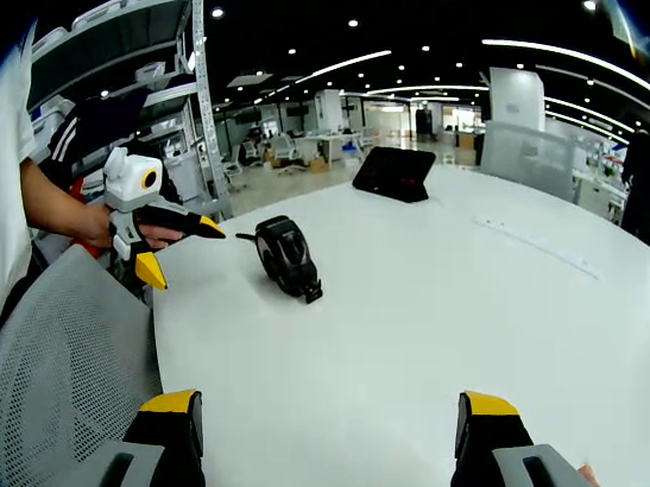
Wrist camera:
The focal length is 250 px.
What distance is the tape measure seen at (288, 253) from the camera at in m? (Use 'missing' if it's out of view.)

About 0.279 m.

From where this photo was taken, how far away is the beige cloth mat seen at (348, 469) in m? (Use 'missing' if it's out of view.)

missing

What distance separates the spot at pixel (507, 410) from the camera in m?

About 0.067 m.

